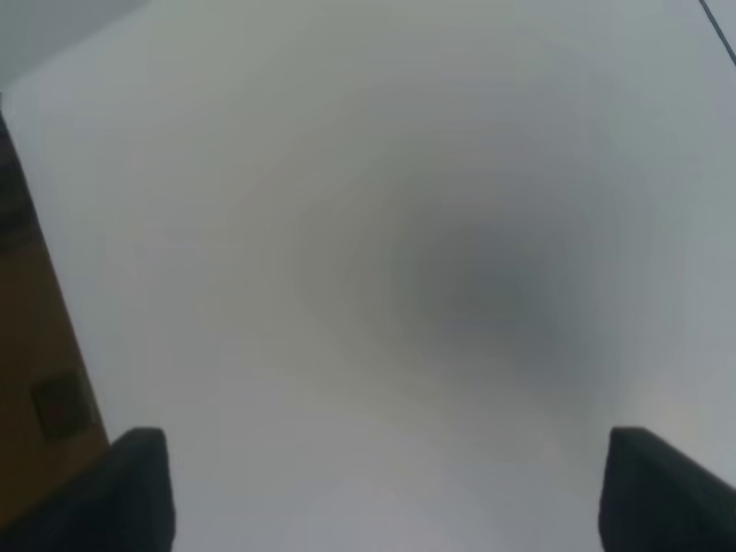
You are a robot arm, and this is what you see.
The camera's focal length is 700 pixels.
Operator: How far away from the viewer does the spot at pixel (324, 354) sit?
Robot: 45.2 centimeters
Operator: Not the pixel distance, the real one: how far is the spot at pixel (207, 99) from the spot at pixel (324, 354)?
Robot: 20.1 centimeters
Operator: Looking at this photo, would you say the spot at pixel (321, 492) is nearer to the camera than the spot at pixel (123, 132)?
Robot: Yes
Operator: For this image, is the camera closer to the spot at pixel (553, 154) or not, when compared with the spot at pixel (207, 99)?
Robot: Yes
